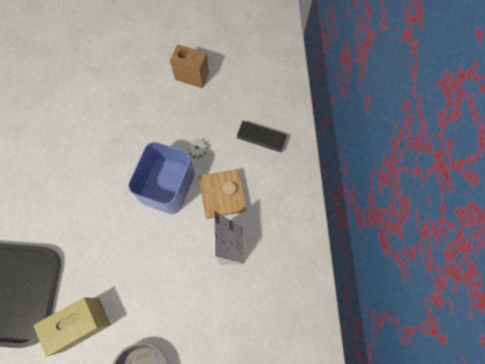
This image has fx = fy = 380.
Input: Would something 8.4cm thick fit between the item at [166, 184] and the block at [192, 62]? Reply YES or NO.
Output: YES
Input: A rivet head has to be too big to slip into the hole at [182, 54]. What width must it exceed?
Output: 2.0cm
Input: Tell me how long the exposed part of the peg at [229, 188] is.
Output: 1.1cm
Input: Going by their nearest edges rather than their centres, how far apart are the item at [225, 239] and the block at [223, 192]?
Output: 2.0cm
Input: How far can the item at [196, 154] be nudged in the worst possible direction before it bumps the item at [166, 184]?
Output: 1.7cm
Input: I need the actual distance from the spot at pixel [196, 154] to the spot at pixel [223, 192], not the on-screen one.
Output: 9.4cm
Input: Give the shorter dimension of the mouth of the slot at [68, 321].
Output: 1.4cm
